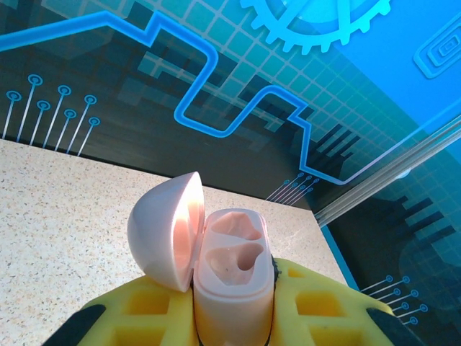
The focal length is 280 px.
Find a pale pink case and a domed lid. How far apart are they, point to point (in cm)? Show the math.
Pale pink case: pixel (223, 251), depth ≈ 7.5 cm
Domed lid: pixel (167, 219), depth ≈ 6.6 cm
Difference across the image ≈ 1.6 cm
Depth difference = 7.5 − 6.6 = 0.9 cm
Distance = √(difference across the image² + depth difference²) = √(1.6² + 0.9²) = 1.8 cm
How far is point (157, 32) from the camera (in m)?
0.39
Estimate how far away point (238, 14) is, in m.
0.40
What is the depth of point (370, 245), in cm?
84.7
